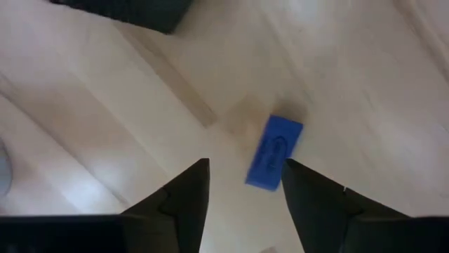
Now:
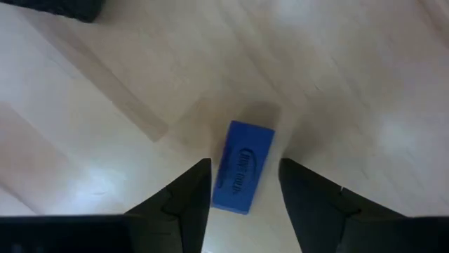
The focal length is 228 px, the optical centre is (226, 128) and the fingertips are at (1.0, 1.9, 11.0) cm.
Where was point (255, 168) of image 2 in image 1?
[286, 152]
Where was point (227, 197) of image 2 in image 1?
[264, 173]
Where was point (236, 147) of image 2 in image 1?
[272, 135]
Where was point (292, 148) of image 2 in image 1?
[315, 138]
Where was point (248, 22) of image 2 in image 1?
[288, 39]
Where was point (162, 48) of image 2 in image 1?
[222, 56]
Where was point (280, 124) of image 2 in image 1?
[308, 119]
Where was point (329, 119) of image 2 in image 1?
[345, 117]
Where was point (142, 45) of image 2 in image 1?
[207, 53]
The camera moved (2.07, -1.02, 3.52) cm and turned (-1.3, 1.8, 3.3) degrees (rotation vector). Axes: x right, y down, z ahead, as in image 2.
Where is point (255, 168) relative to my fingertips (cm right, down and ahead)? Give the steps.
Same point in image 1: (286, 152)
Lens distortion: small
With the camera's turn undone = (286, 152) rotated by (1.3, -1.8, -3.3) degrees = (279, 143)
Parallax in y = 143 - 168 = -25 px
Pixels from centre = 143 - 128 = 15 px
Depth = (focal length · move down - pixels from centre · move ahead) / parallax = (228 · (-1.02) - 15 · 3.52) / (-25) = (-232.56 - 52.8) / (-25) = -285.36 / (-25) = 11.4 cm
Right of the camera = (x - centre x) · depth / focal length = (255 - 226) · 11.4 / 228 = 1.5 cm
Down from the camera = (y - centre y) · depth / focal length = (168 - 128) · 11.4 / 228 = 2.0 cm
From the fingertips = (right, down, depth) - fingertips = (1.5, 2.0, 11.4) - (1.0, 1.9, 11.0) = (0.5, 0.1, 0.4) cm
Would the fingertips close on that exact spot? yes
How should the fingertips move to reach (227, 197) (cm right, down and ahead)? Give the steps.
Same point in image 1: (264, 173)
Lens distortion: small
With the camera's turn undone = (264, 173) rotated by (1.3, -1.8, -3.3) degrees = (259, 165)
Parallax in x = 259 - 227 = 32 px
Pixels from centre = 259 - 226 = 33 px
Depth = (focal length · move right - pixels from centre · move ahead) / parallax = (228 · 2.07 - 33 · 3.52) / 32 = (471.96 - 116.16) / 32 = 355.8 / 32 = 11.1 cm
Right of the camera = (x - centre x) · depth / focal length = (227 - 226) · 11.1 / 228 = 0.0 cm
Down from the camera = (y - centre y) · depth / focal length = (197 - 128) · 11.1 / 228 = 3.4 cm
From the fingertips = (right, down, depth) - fingertips = (0.0, 3.4, 11.1) - (1.0, 1.9, 11.0) = (-1.0, 1.5, 0.1) cm
Would the fingertips close on that exact spot? maybe
